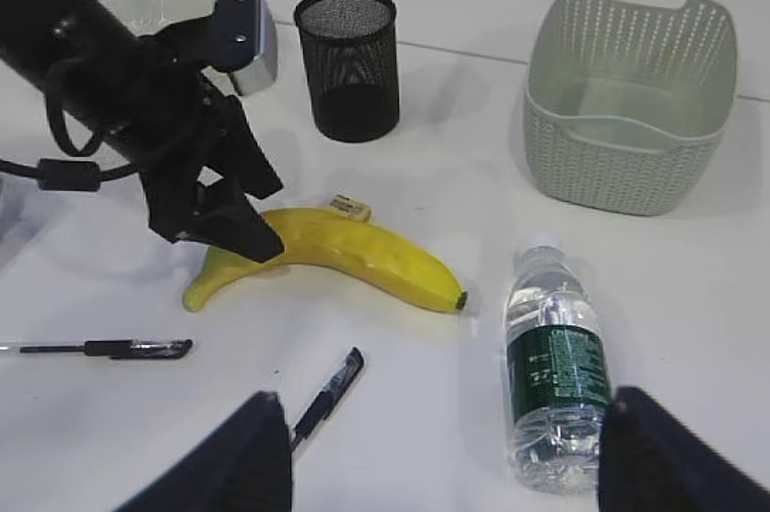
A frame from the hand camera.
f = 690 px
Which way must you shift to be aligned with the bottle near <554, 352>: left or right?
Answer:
Looks like right.
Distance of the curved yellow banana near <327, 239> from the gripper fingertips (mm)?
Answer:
About 385 millimetres straight-line.
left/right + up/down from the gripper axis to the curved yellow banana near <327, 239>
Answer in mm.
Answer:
The gripper should go 75 millimetres left and 116 millimetres down.
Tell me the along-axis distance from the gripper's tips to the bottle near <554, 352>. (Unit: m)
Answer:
0.244 metres ahead.
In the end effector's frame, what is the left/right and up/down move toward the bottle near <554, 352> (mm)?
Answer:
The in-plane displacement from the gripper axis to the bottle near <554, 352> amounts to 70 millimetres right and 141 millimetres down.
